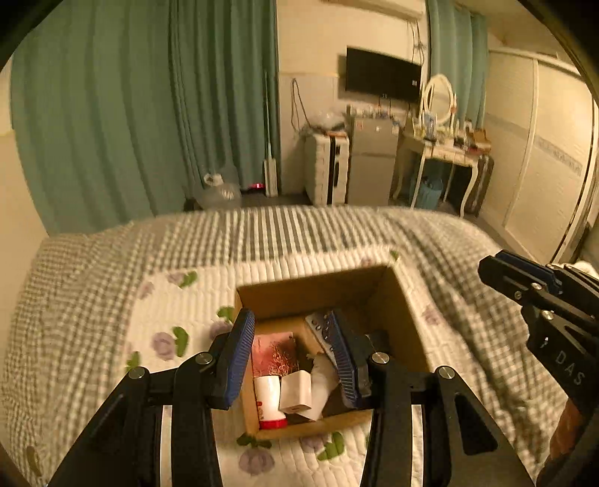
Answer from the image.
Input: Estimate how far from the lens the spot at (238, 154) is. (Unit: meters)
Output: 1.924m from the camera.
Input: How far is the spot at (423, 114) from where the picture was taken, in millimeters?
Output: About 1509mm from the camera.
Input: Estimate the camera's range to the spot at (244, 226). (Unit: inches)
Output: About 20.4in from the camera.
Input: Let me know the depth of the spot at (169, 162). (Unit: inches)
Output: 62.0in from the camera.
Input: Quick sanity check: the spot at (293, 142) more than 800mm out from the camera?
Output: yep
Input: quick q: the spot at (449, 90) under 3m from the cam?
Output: yep
